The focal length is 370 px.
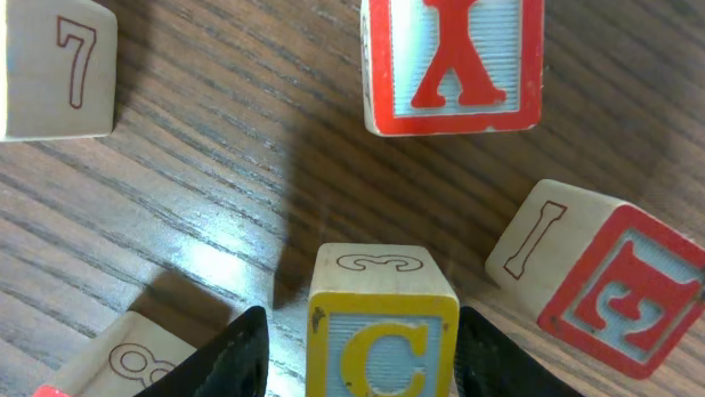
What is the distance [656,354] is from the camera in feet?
0.247

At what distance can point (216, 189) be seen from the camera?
98 millimetres

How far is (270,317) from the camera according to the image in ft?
0.345

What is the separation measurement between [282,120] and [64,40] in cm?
4.6

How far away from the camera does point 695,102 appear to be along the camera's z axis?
0.314 feet

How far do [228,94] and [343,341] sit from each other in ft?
0.213

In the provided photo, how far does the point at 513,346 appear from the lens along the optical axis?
71 millimetres

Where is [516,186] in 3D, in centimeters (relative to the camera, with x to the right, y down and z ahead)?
(4.4, -0.3, 9.9)

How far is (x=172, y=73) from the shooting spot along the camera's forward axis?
92 millimetres

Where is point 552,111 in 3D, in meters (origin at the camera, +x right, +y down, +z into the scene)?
(0.052, -0.023, 0.095)

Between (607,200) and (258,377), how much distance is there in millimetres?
86

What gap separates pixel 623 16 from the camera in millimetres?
91

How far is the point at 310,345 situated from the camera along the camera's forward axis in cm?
7.4

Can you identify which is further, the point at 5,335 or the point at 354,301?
the point at 5,335

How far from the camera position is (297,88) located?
93 millimetres

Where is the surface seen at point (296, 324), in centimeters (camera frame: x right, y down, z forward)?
(-1.6, 3.6, 10.6)

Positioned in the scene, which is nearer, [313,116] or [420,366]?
[420,366]

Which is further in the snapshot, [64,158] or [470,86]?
[64,158]

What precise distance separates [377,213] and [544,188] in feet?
0.142

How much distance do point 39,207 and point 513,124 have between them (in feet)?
0.383
